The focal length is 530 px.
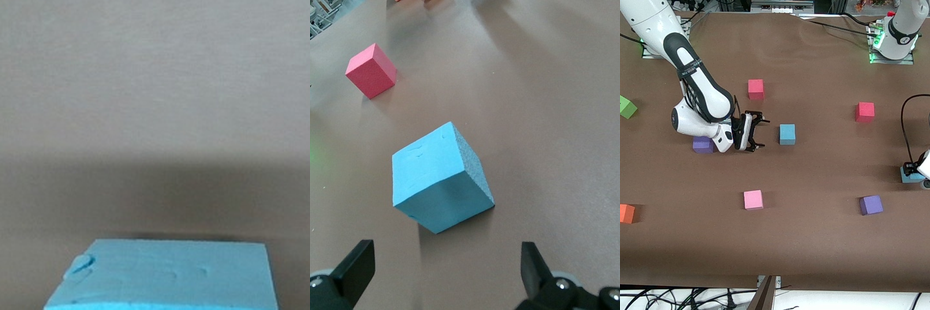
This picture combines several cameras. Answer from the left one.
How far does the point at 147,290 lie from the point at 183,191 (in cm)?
8.8

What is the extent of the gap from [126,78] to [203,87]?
0.033m

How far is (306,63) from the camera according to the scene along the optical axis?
0.214 meters

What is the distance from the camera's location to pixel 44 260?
0.766 ft

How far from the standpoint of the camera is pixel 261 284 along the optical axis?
0.147 m

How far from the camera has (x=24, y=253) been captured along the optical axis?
0.234 metres

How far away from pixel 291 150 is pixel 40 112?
107mm

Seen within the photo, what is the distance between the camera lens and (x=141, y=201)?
0.227 meters

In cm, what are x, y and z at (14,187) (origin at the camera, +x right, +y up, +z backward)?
(-6.0, -1.4, -23.2)

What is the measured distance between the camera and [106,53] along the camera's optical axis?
0.222 meters

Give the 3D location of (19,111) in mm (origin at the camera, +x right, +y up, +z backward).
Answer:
(-56, 18, -228)

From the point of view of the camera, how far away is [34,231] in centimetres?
23.3

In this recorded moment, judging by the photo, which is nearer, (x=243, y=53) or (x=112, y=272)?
(x=112, y=272)

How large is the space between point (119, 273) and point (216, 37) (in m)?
0.110

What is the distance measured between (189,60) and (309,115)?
0.180ft

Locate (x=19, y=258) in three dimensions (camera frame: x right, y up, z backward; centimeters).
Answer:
(-5.8, -4.5, -23.5)

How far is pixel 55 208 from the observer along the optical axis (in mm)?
231

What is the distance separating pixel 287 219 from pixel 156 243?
6.8cm

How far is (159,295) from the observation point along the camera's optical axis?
137mm

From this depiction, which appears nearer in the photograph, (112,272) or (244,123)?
(112,272)

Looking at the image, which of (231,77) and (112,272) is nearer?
(112,272)
